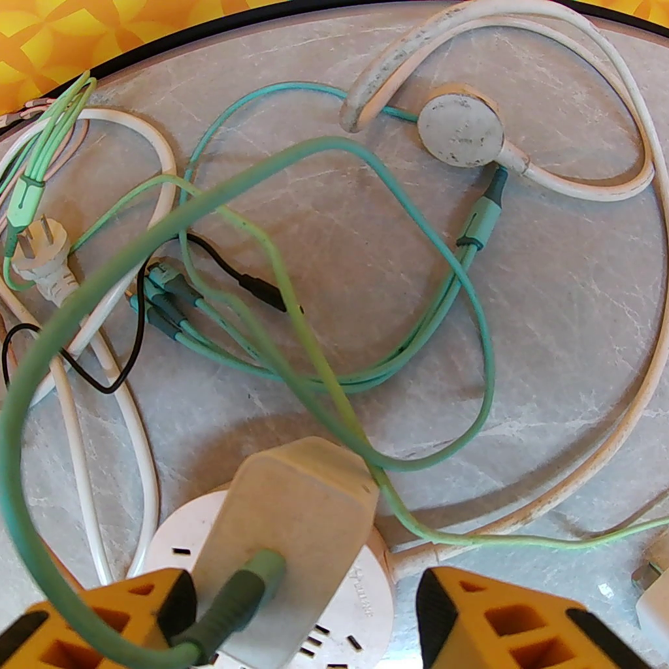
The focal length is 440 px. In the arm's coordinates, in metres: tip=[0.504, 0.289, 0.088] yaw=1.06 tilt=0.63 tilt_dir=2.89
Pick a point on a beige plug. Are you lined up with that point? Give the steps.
Beige plug: pixel (293, 508)
Where the gripper would land if lowered straight down: (306, 577)
Error right in the image ≈ -0.003 m
Error up in the image ≈ 0.017 m
Image right, in the arm's axes = (cos(yaw), sin(yaw)) = (cos(1.06), sin(1.06)) = (0.489, 0.872)
Image up, in the arm's axes = (-sin(yaw), cos(yaw)) = (-0.872, 0.489)
Move = error right × image right + error up × image up = -0.003 × (0.489, 0.872) + 0.017 × (-0.872, 0.489) = (-0.016, 0.006) m
Target = tip + move = (0.504, 0.289) + (-0.016, 0.006) = (0.488, 0.295) m
Length of the move = √((-0.016)² + 0.006²) = 0.017 m
Lined up (within 0.02 m)? 0.017 < 0.02, so yes
